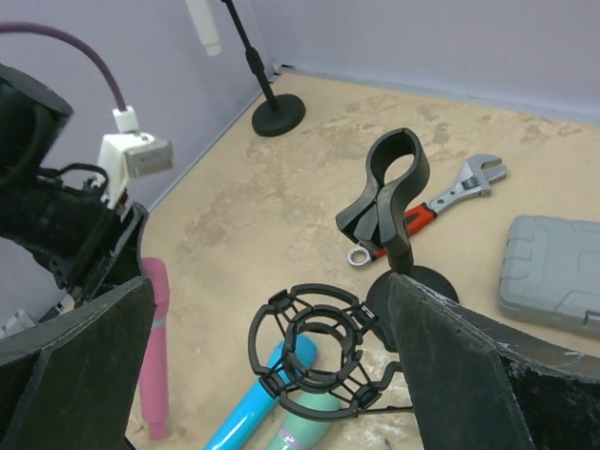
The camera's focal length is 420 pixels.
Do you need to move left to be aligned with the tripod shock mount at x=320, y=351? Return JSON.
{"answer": false}
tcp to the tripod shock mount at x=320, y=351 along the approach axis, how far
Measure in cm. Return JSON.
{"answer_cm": 16.7}
